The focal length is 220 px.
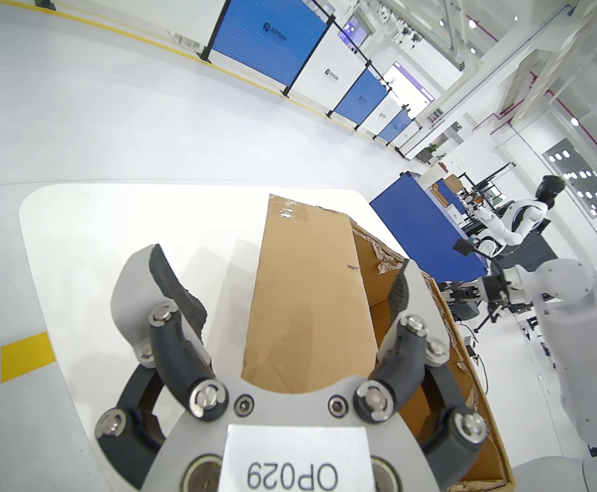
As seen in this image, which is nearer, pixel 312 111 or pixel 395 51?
pixel 312 111

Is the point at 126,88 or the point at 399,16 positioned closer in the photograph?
the point at 126,88

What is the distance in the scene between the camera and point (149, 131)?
4.299 feet

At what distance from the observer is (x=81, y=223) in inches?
9.97

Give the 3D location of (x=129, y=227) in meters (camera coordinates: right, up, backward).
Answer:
(-0.210, 0.030, -0.287)

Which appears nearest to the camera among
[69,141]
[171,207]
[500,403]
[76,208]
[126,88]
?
[76,208]

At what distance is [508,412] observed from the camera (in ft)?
7.18

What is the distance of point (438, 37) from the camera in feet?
14.89

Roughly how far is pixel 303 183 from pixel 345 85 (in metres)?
2.84

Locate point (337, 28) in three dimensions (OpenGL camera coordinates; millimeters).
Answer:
(639, 2941, -2790)

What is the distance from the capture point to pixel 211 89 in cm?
207.4

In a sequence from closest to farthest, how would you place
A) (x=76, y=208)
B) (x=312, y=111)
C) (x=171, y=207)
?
(x=76, y=208)
(x=171, y=207)
(x=312, y=111)

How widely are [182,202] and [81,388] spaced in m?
0.27

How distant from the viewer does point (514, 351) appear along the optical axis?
3.40 m

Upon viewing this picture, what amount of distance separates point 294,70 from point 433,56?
182.20 inches

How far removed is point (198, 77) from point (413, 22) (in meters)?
5.32

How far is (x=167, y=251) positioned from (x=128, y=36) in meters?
2.59

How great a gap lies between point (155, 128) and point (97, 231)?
144.8cm

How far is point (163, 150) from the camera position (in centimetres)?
129.9

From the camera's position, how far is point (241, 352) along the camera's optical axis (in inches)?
11.36

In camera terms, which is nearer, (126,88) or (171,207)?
(171,207)

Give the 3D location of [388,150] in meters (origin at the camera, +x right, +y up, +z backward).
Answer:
(2.631, 2.642, -5.845)

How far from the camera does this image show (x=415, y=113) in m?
5.66
